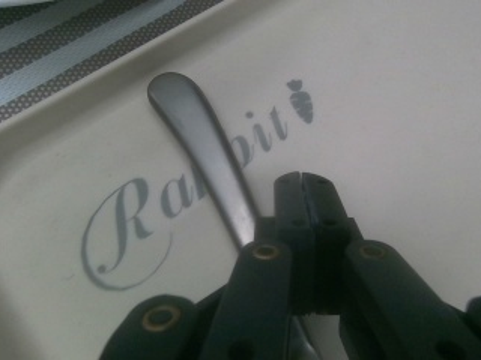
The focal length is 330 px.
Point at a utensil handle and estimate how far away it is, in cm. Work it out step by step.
Pixel: (202, 147)
Endpoints: (195, 164), (230, 144)
Size in pixels = √((230 − 195)² + (164 − 144)²) = 40 px
Actual size ≈ 1.4 cm
Depth = focal length × actual size / size in pixels = 330 × 1.4 / 40 = 11.5 cm
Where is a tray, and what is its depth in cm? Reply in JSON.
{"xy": [18, 203], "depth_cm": 10.6}
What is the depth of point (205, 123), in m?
0.117
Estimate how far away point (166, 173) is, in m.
0.114
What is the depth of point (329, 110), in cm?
12.7
